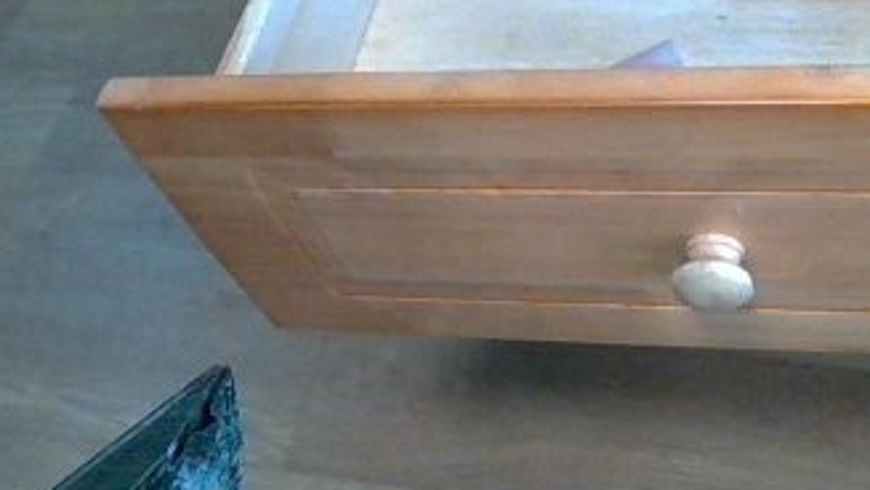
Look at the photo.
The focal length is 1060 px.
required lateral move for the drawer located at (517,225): left
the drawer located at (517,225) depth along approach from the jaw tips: 207 millimeters
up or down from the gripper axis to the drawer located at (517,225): down
